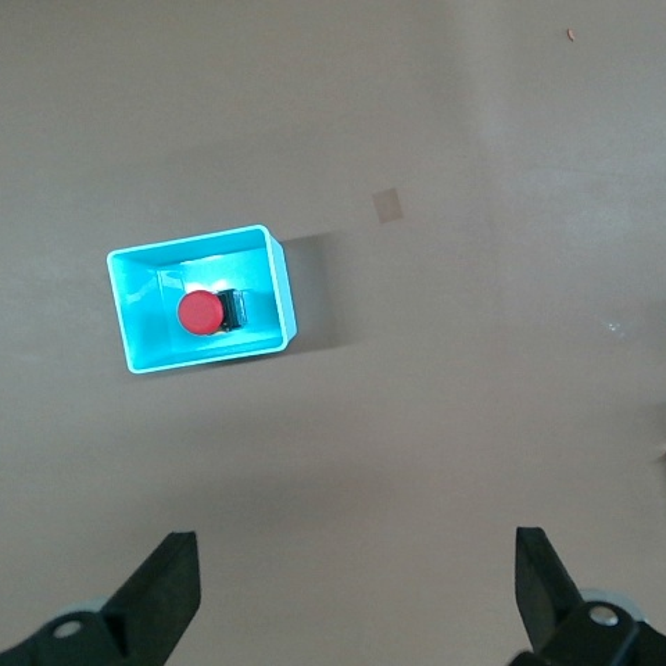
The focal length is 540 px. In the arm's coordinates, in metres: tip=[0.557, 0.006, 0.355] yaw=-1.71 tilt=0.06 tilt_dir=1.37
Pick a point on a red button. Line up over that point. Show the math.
Red button: pixel (200, 311)
Spot straight below the gripper: (406, 370)
Error right in the picture ≈ -0.171 m
Error up in the picture ≈ 0.064 m
Picture right, in the arm's axes = (cos(yaw), sin(yaw)) = (cos(-1.71), sin(-1.71)) = (-0.139, -0.990)
Picture up, in the arm's axes = (-sin(yaw), cos(yaw)) = (0.990, -0.139)
Move = error right × picture right + error up × picture up = -0.171 × (-0.139, -0.990) + 0.064 × (0.990, -0.139) = (0.087, 0.160) m
Goal = tip + move = (0.557, 0.006) + (0.087, 0.160) = (0.644, 0.166) m
Distance to move = √(0.087² + 0.160²) = 0.182 m
Lined up before the move (within 0.02 m)? 0.182 ≥ 0.02, so no
